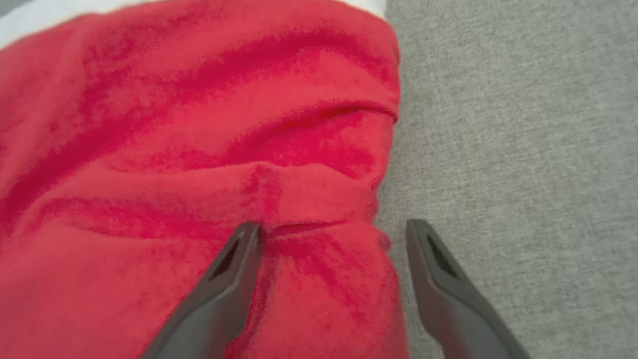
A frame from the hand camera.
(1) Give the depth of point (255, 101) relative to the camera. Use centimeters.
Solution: Point (255, 101) sits about 11.1 centimeters away.
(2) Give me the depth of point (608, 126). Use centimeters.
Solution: Approximately 11.8 centimeters.
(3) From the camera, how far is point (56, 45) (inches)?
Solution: Looks like 4.5 inches.
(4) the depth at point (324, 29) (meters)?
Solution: I'd say 0.108 meters.
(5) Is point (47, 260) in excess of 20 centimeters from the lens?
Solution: nope
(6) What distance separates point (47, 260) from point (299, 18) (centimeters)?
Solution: ~10.2 centimeters
